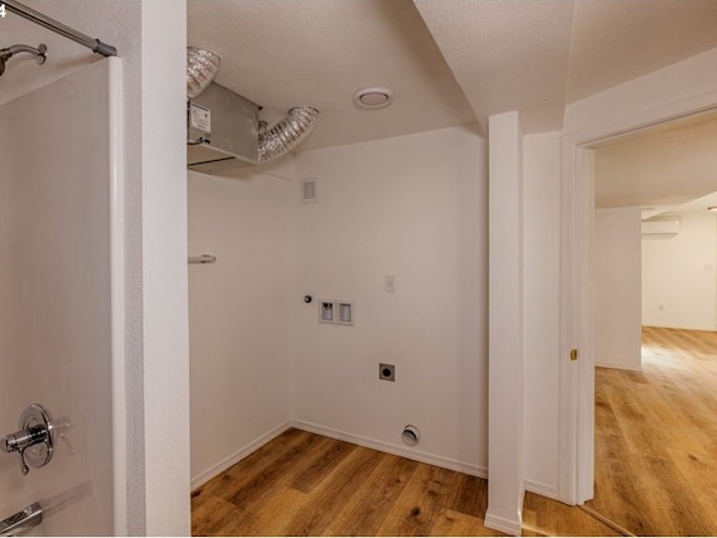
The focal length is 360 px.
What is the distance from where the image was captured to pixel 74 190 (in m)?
0.91

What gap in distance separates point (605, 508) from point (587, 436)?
0.38m

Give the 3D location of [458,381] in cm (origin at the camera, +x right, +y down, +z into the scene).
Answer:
(64, 72, 234)

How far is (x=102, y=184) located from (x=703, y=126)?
9.73ft

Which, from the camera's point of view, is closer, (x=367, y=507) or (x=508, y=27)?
(x=508, y=27)

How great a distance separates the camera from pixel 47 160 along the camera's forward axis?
0.98 meters

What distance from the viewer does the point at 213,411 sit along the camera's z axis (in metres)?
2.23

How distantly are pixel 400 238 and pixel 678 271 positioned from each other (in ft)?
22.4

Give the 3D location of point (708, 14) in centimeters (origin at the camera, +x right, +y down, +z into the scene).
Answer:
(117, -85, 124)

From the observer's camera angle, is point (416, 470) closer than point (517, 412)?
No

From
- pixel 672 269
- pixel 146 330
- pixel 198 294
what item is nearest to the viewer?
pixel 146 330

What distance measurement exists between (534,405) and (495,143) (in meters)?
1.49

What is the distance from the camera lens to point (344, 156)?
2.67 meters

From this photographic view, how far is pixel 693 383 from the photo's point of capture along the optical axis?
3.95 meters

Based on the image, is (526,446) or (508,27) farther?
(526,446)

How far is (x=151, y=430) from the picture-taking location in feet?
2.71

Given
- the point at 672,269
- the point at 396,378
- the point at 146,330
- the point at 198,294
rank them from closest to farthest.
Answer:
the point at 146,330 < the point at 198,294 < the point at 396,378 < the point at 672,269

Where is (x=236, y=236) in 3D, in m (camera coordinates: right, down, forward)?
(-0.82, -0.22, 2.40)

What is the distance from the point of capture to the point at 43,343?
3.30 feet

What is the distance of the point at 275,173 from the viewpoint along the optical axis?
2.70 metres

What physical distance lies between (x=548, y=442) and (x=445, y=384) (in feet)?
2.09

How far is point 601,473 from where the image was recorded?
92.6 inches

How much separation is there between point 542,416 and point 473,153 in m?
1.62
